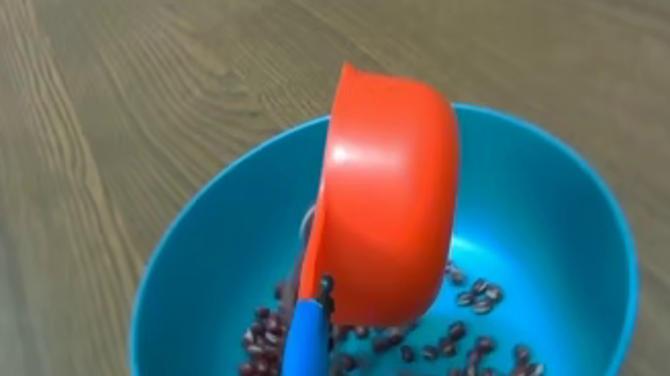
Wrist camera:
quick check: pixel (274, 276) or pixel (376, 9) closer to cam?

pixel (274, 276)

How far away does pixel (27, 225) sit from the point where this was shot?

0.453 meters

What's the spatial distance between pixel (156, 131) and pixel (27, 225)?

0.112 meters

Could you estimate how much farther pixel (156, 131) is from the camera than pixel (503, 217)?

0.221 meters

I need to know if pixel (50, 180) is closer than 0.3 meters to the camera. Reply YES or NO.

NO

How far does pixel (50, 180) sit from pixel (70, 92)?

0.116 meters

